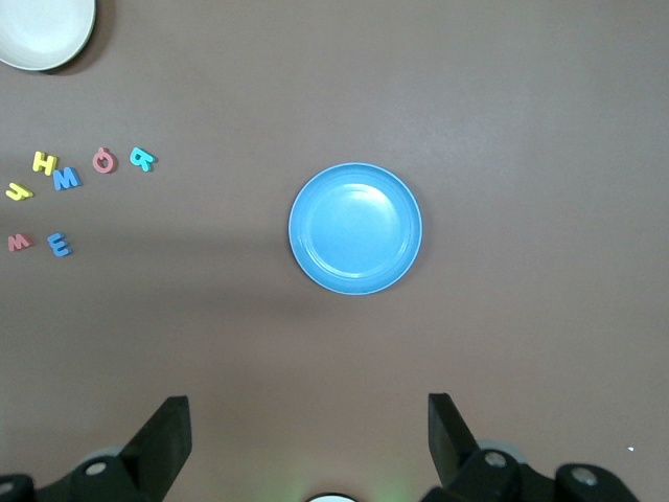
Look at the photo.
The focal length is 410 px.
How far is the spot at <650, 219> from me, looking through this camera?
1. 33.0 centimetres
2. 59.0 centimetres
2
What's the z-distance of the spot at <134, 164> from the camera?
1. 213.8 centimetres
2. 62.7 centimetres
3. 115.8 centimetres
2
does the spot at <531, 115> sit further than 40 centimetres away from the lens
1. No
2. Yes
2
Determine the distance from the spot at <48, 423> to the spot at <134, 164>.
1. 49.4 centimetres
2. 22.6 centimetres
1
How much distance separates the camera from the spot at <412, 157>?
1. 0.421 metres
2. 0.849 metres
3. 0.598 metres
3
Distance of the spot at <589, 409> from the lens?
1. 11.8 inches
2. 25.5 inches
2
